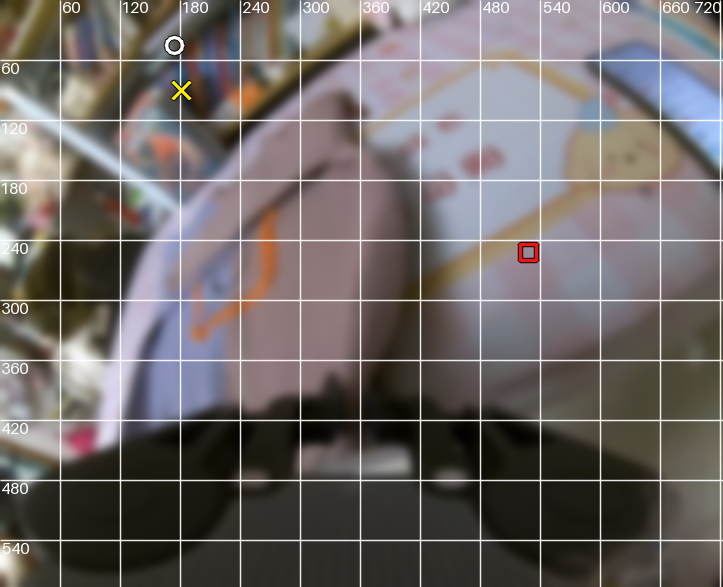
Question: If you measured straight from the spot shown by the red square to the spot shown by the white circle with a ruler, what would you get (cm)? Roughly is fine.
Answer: ~69 centimeters

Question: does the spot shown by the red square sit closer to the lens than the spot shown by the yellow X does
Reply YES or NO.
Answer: YES

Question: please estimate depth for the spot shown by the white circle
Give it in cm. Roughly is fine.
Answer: ~44 centimeters

